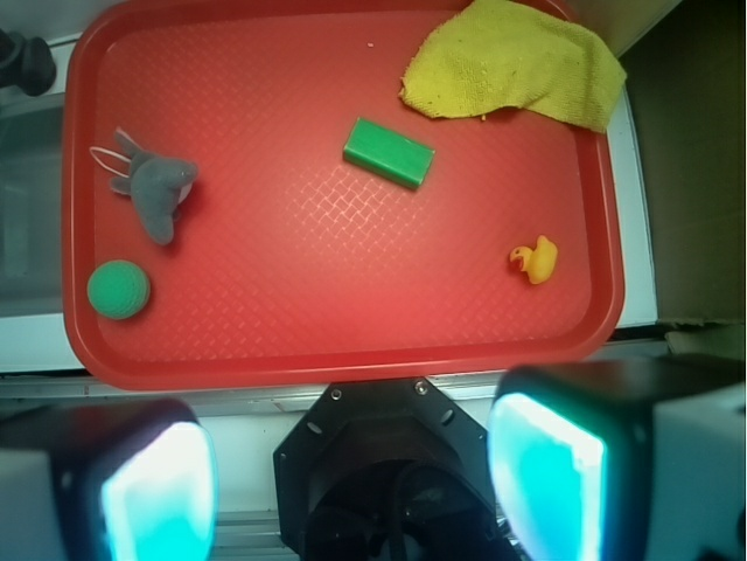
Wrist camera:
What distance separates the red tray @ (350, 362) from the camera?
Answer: Its depth is about 0.266 metres.
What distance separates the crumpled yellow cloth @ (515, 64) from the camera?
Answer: Its depth is about 0.271 metres.
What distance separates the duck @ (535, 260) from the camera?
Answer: Its depth is about 0.262 metres.
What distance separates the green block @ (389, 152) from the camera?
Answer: Its depth is about 0.273 metres.
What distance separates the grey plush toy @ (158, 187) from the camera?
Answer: Its depth is about 0.234 metres.
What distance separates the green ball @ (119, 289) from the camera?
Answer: Its depth is about 0.251 metres.
